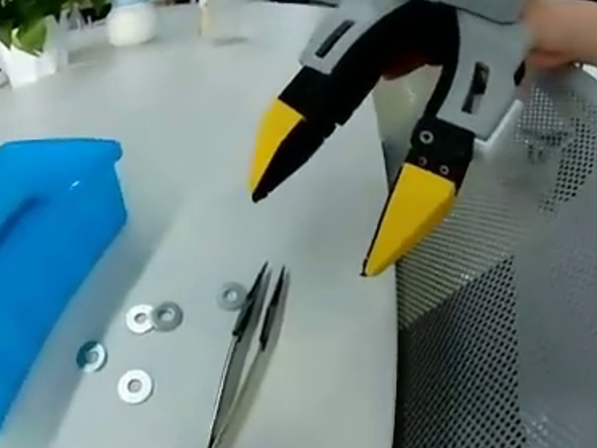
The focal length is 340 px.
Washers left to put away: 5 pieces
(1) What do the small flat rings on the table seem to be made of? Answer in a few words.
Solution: Shiny metal
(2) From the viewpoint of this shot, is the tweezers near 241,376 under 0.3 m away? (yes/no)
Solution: Yes
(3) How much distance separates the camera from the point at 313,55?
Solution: Around 0.147 m
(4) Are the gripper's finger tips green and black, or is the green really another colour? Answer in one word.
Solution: Yellow
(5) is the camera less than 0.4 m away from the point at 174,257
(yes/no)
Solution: Yes
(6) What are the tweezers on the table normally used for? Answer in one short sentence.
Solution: They are used to pick up and hold small things.
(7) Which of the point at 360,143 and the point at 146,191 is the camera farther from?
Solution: The point at 360,143
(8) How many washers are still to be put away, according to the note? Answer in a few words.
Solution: 5 pieces
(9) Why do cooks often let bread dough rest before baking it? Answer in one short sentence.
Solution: Resting gives the yeast time to make the dough rise.
